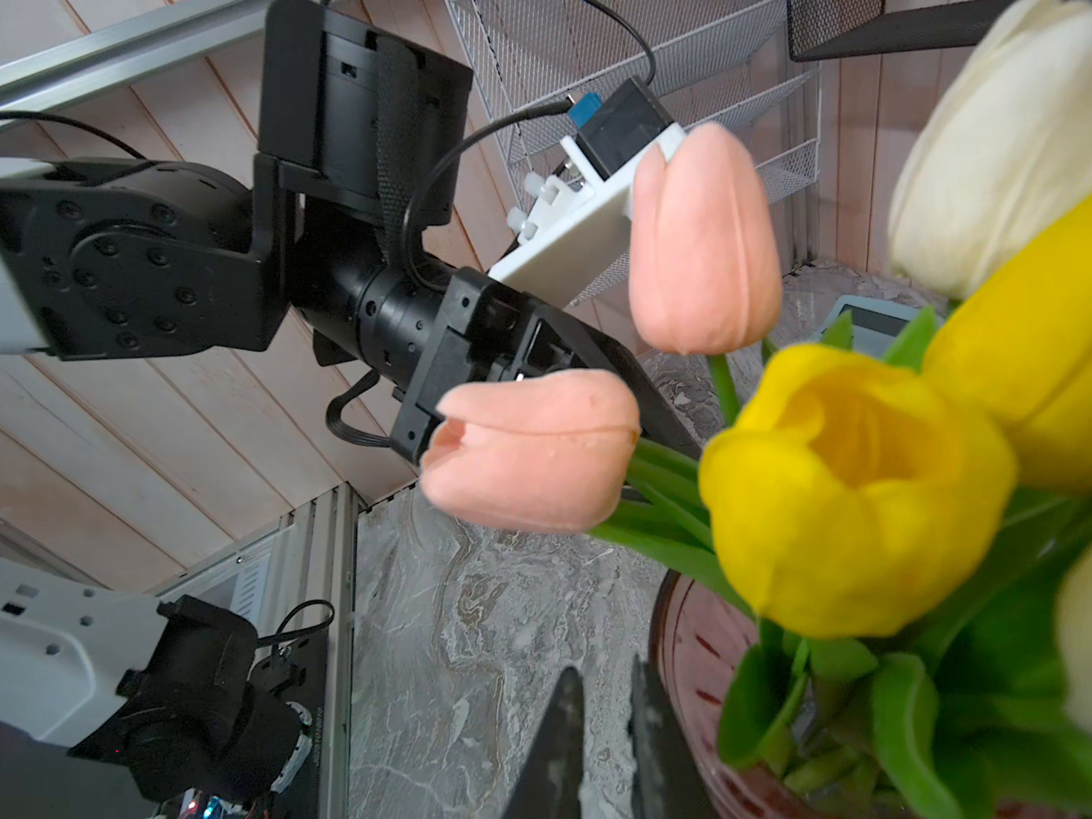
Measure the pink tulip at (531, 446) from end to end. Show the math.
Physical size ≈ 3.9 cm
Edges: (432, 436), (630, 457)
Apparent size = √((630 − 432)² + (457 − 436)²) = 199 px
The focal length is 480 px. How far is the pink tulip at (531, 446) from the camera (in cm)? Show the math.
Distance from the camera = focal length × physical size ÷ apparent size = 480 × 3.9 ÷ 199 = 9.4 cm
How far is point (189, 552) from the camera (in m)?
0.593
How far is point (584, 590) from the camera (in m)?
0.413
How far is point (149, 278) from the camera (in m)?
0.164
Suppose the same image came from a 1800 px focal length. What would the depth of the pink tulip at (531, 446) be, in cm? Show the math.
Distance from the camera = focal length × physical size ÷ apparent size = 1800 × 3.9 ÷ 199 = 35.3 cm
